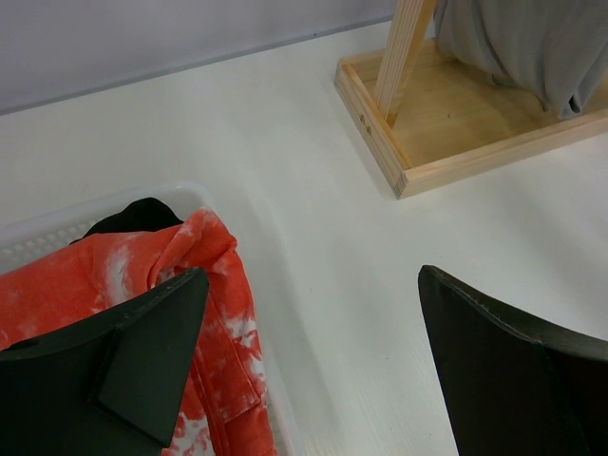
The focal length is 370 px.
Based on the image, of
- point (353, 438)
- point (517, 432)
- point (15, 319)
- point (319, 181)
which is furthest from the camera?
point (319, 181)

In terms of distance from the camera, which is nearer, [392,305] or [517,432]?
[517,432]

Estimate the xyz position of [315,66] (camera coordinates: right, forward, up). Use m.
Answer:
(0.012, 0.630, 0.276)

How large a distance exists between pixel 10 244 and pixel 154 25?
384mm

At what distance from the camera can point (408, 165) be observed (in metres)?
0.48

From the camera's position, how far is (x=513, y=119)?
59.4 centimetres

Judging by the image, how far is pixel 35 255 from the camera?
38.1cm

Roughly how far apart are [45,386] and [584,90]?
0.59 metres

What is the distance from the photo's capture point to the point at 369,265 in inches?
18.66

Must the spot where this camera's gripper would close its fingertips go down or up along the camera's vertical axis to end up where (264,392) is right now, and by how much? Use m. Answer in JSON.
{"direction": "down", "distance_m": 0.113}

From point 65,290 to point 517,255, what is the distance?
511 mm

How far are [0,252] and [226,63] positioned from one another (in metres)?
0.43

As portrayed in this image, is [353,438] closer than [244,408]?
No

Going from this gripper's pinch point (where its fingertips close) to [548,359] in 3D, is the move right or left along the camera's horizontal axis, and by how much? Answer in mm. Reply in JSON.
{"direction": "right", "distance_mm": 43}

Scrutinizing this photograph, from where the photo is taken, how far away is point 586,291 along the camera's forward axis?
1.555 ft

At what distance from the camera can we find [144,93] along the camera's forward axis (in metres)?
0.58

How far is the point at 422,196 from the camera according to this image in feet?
1.72

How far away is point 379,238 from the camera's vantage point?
0.49m

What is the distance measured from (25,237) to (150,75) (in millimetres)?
363

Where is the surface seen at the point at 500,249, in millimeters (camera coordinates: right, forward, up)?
(256, 494, -28)

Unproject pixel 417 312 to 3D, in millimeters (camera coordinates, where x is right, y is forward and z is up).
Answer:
(132, 451, -102)

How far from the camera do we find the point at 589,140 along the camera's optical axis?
0.59 m

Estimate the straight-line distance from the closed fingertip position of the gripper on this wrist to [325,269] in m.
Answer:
0.32

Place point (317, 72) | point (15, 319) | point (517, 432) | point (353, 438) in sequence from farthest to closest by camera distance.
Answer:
point (317, 72) > point (353, 438) > point (15, 319) > point (517, 432)

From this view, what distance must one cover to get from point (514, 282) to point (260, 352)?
34.8 cm

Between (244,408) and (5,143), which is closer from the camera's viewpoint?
(244,408)

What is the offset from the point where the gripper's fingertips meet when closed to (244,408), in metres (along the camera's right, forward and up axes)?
(-0.052, 0.145, -0.125)
